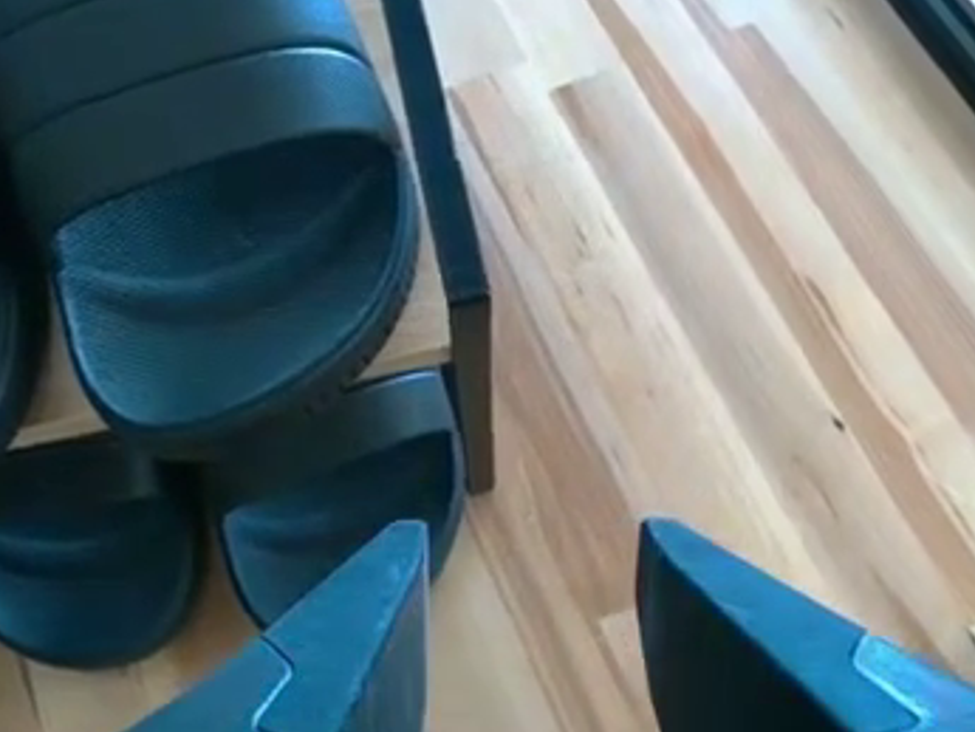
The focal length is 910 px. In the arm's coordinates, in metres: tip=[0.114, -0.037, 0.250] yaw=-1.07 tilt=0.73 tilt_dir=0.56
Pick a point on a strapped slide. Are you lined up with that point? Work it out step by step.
Strapped slide: pixel (179, 83)
Where the gripper would land if lowered vertically: (520, 695)
Offset right in the picture ≈ -0.079 m
Offset up in the picture ≈ 0.126 m
Picture right, in the arm's axes = (cos(yaw), sin(yaw)) = (cos(-1.07), sin(-1.07)) = (0.480, -0.877)
Picture up, in the arm's axes = (-sin(yaw), cos(yaw)) = (0.877, 0.480)
Move = offset right × picture right + offset up × picture up = -0.079 × (0.480, -0.877) + 0.126 × (0.877, 0.480) = (0.073, 0.130) m
New position = tip + move = (0.114, -0.037) + (0.073, 0.130) = (0.187, 0.093) m
Length of the move = √(0.073² + 0.130²) = 0.149 m
Lined up (within 0.02 m)? 0.149 ≥ 0.02, so no
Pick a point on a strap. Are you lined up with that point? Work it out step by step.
Strap: pixel (230, 12)
Where the gripper would land if lowered vertically: (520, 695)
Offset right in the picture ≈ -0.069 m
Offset up in the picture ≈ 0.145 m
Picture right, in the arm's axes = (cos(yaw), sin(yaw)) = (cos(-1.07), sin(-1.07)) = (0.480, -0.877)
Picture up, in the arm's axes = (-sin(yaw), cos(yaw)) = (0.877, 0.480)
Move = offset right × picture right + offset up × picture up = -0.069 × (0.480, -0.877) + 0.145 × (0.877, 0.480) = (0.094, 0.130) m
New position = tip + move = (0.114, -0.037) + (0.094, 0.130) = (0.208, 0.093) m
Length of the move = √(0.094² + 0.130²) = 0.160 m
Lined up (within 0.02 m)? 0.160 ≥ 0.02, so no
